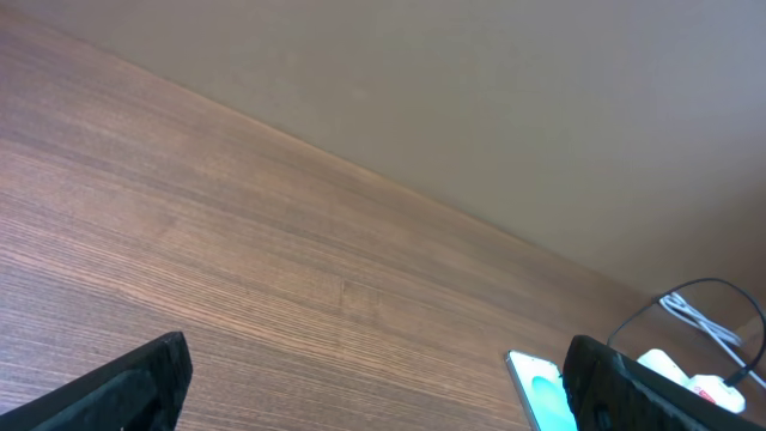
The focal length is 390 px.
1. Would lining up on the phone at (535, 375) mean heading right? Return a boolean.
true
2. Project the fingertip-to-phone at (535, 375) vector onto the approach axis: how long is it? Roughly is fine. Write numbers in words.
eight inches
